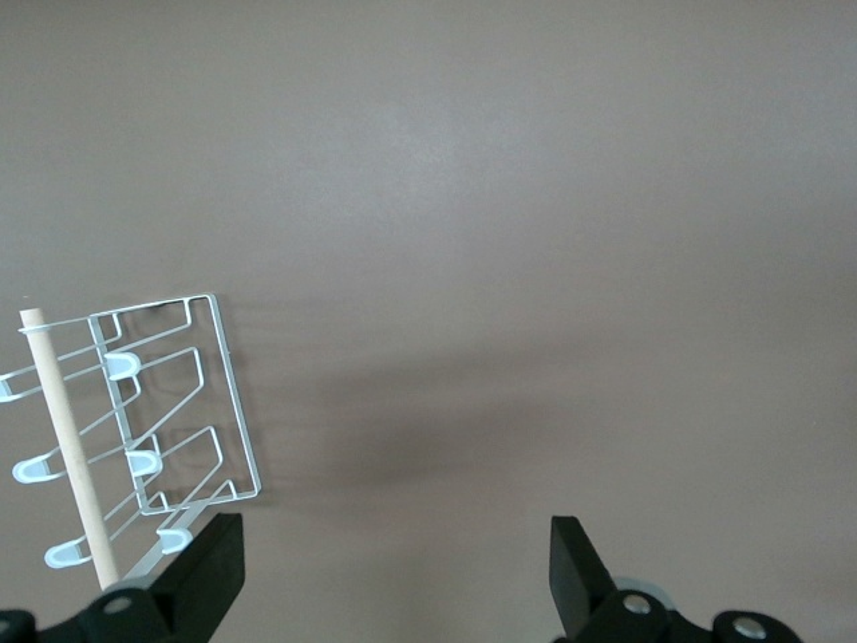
1. What's the vertical misalignment between the gripper heading and the wooden dowel at column 46, row 362, seen in the wrist cam in cm?
Around 1.9 centimetres up, I think.
2. left or right of the jaws: the wooden dowel at column 46, row 362
My answer: left.
3. Determine if the end effector, advanced 9.2 centimetres along its pointing direction, would still be short of the wooden dowel at column 46, row 362.
Yes
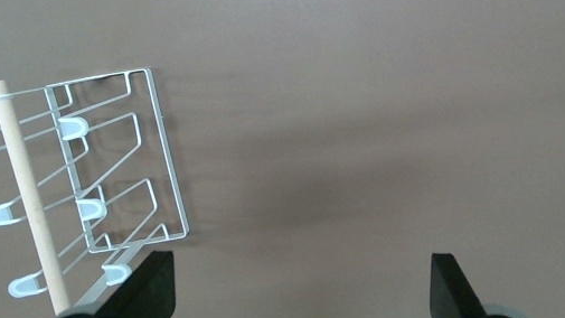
4. What's the vertical misalignment between the gripper heading and the wooden dowel at column 9, row 124, seen in the wrist cam in cm?
Around 1.9 centimetres up, I think.
5. left or right of the jaws: the wooden dowel at column 9, row 124
My answer: left.
6. Determine if the end effector, advanced 10 centimetres along its pointing direction, would still be short of the wooden dowel at column 9, row 124.
Yes
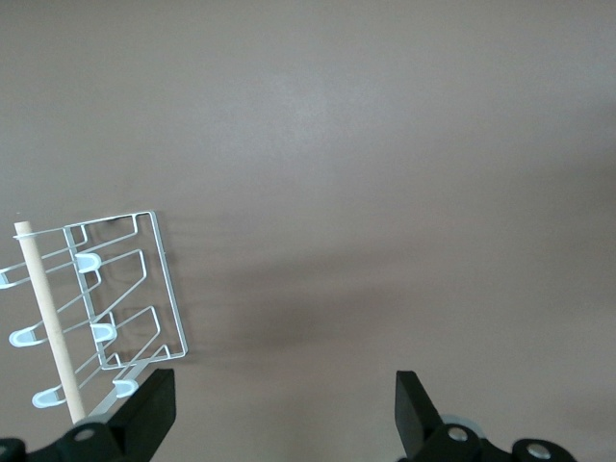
7. What's the vertical misalignment between the gripper heading and the wooden dowel at column 33, row 260, seen in the wrist cam in cm?
Around 1.9 centimetres up, I think.
8. left or right of the jaws: the wooden dowel at column 33, row 260
My answer: left.
9. Determine if the end effector, advanced 40 centimetres along its pointing direction, would still be short of the wooden dowel at column 33, row 260.
No
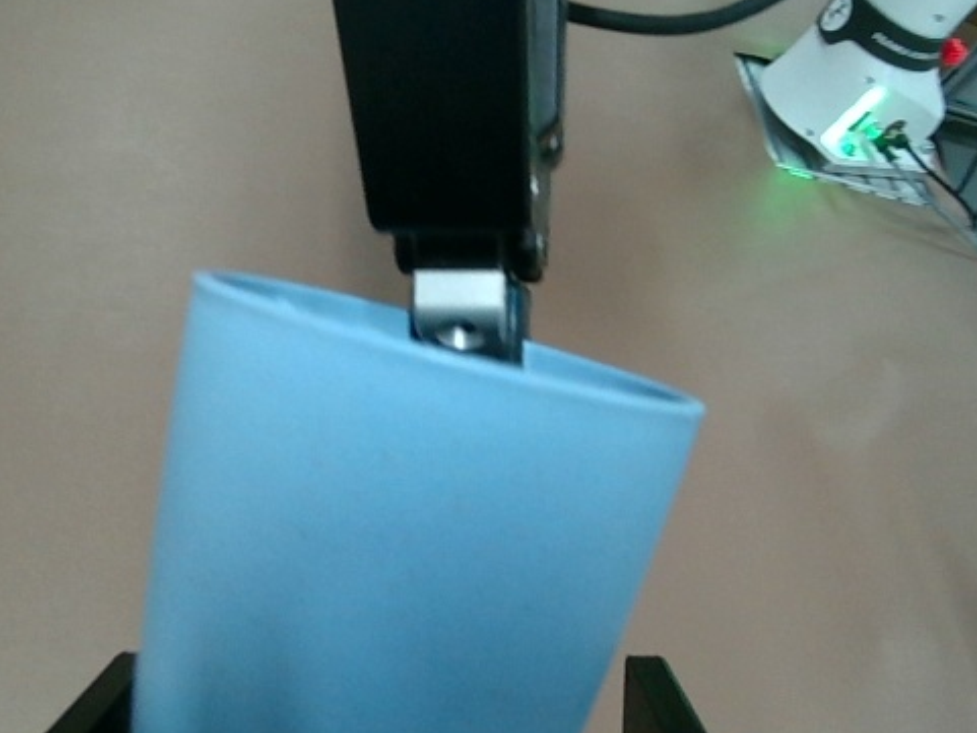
10. What's the vertical misalignment between the gripper heading and the light-blue cup at column 409, row 530, seen in the wrist cam in cm?
Around 4.5 centimetres up, I think.
